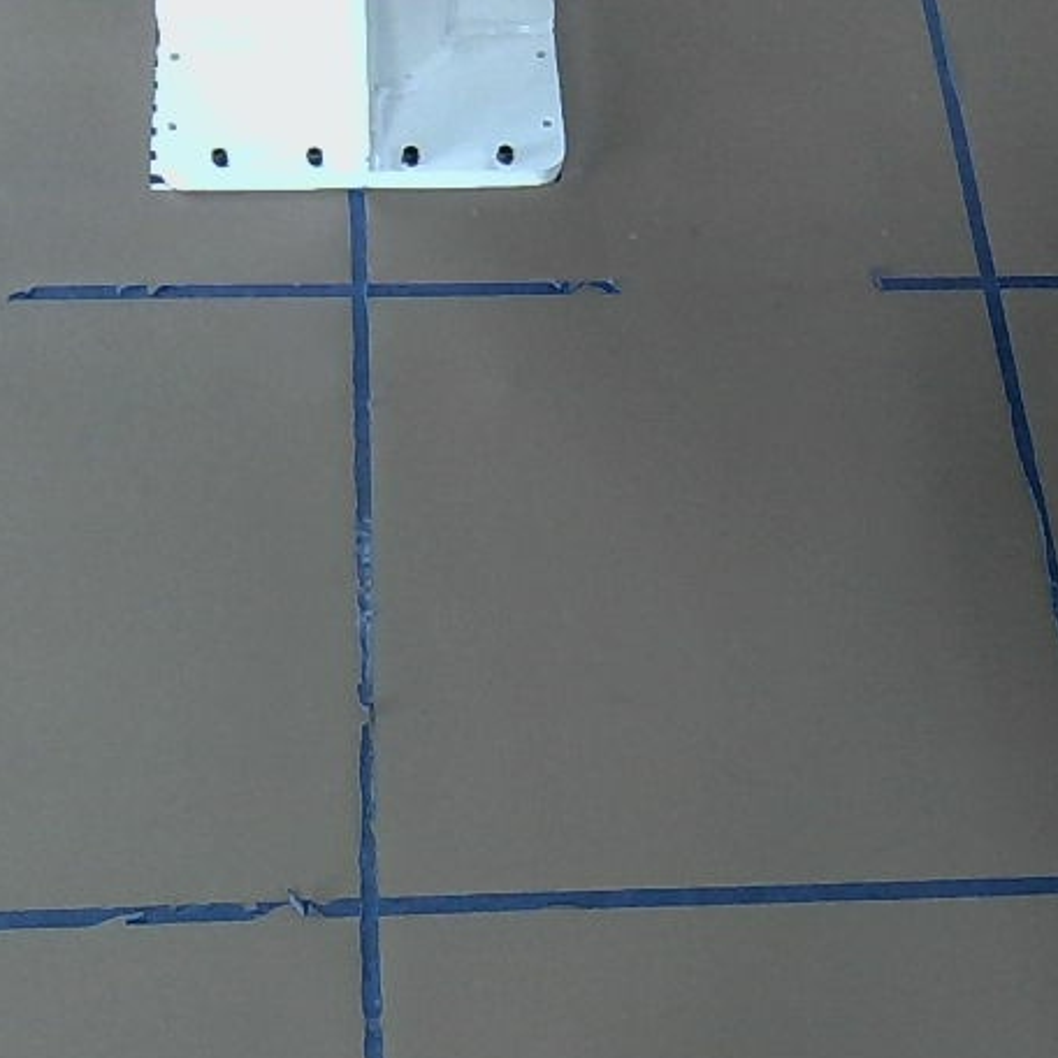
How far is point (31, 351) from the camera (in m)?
0.96
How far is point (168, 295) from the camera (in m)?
0.99
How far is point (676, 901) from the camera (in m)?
0.84
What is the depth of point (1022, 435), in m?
0.97
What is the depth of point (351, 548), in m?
0.92
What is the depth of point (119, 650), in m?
0.89
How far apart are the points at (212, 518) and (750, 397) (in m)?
0.33
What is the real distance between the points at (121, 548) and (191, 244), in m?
0.22
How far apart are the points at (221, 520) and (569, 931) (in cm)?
31.3
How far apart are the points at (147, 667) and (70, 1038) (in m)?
0.21
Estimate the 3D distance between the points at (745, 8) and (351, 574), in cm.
52.6
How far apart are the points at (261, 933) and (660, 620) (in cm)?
28.8
